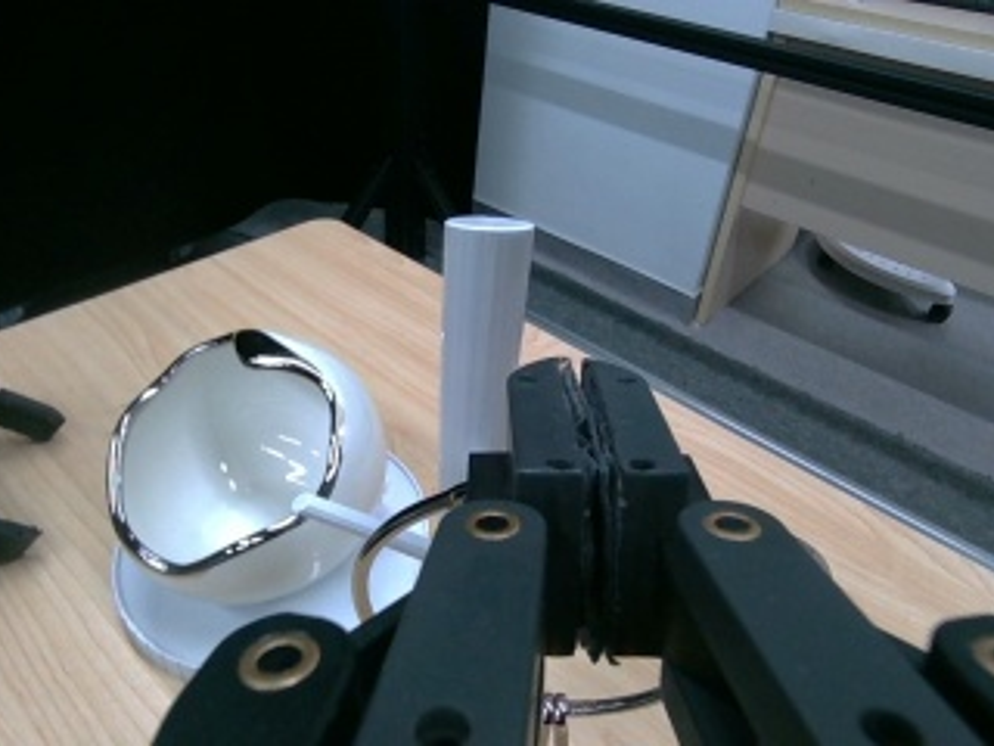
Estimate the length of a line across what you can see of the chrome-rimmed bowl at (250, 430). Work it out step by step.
Physical size: about 12.2 cm
Edges: (187, 593), (303, 342)
Size in pixels = sqrt((303 - 187)^2 + (593 - 342)^2) = 277 px
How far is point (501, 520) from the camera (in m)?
0.072
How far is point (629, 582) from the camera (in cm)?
8.0
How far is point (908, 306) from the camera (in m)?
1.857
